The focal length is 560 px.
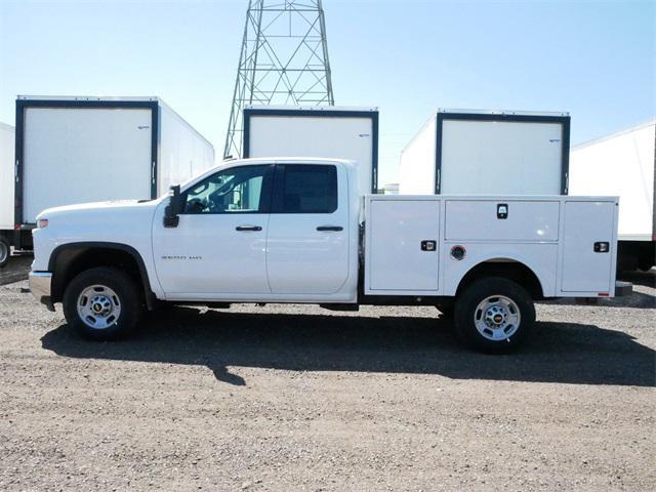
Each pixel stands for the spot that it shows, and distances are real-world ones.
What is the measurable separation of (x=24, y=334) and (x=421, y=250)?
15.0 feet

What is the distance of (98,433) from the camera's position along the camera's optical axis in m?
3.75

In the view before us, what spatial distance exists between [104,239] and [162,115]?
5.22 m

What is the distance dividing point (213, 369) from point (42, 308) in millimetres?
3872

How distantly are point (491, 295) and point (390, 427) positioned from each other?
239 centimetres

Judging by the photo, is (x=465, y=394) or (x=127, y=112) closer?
(x=465, y=394)

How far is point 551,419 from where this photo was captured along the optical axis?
4141mm

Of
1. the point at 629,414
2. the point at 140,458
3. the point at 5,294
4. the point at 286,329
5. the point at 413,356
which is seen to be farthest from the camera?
the point at 5,294

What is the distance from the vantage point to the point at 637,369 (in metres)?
5.46

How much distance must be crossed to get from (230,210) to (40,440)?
3033 millimetres

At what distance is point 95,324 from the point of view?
20.0 ft

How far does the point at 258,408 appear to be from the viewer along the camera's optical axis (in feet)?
14.0

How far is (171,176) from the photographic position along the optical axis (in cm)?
1135

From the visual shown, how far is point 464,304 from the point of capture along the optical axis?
582 cm

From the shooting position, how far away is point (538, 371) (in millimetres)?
5355

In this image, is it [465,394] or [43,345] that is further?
[43,345]

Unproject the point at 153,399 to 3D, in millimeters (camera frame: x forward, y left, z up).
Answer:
(4402, 1382, -1211)

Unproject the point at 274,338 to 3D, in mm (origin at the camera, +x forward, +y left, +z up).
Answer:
(6371, 616, -1061)

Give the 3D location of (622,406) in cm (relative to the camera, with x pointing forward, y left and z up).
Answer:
(446, -236, -128)

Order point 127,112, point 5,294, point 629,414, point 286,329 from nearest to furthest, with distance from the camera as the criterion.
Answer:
point 629,414, point 286,329, point 5,294, point 127,112

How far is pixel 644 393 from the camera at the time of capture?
479 cm

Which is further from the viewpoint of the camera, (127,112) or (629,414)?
(127,112)

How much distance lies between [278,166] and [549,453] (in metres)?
3.93
